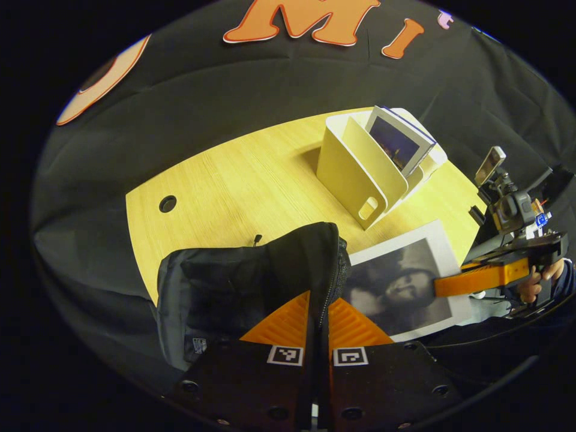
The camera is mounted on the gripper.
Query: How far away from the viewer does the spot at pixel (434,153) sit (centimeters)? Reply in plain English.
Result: The distance from the camera to the spot at pixel (434,153) is 43.2 centimeters.
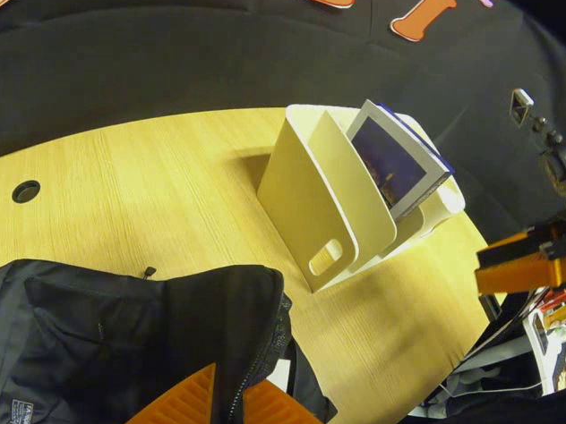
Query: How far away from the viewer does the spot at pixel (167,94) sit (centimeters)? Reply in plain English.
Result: The distance from the camera to the spot at pixel (167,94) is 53.4 centimeters.
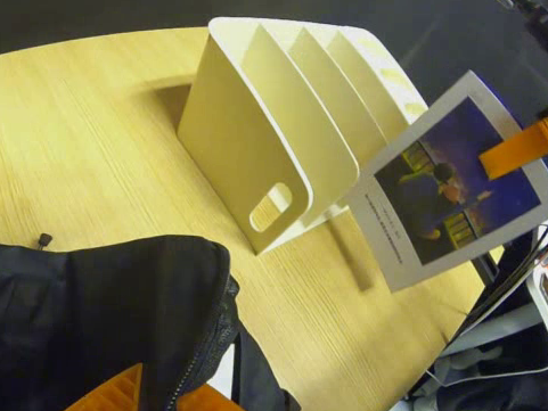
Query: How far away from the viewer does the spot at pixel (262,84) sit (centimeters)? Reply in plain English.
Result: The distance from the camera to the spot at pixel (262,84) is 45.0 centimeters.
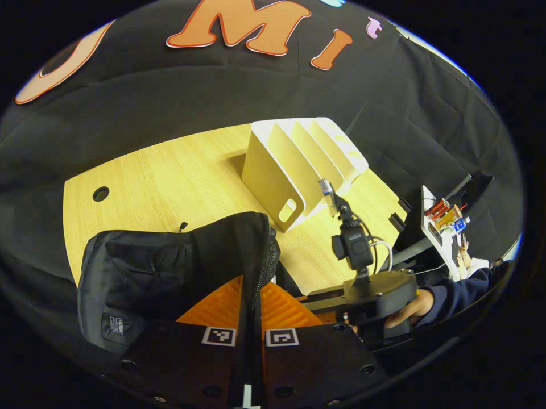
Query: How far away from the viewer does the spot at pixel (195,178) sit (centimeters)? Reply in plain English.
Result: The distance from the camera to the spot at pixel (195,178) is 48.8 centimeters.
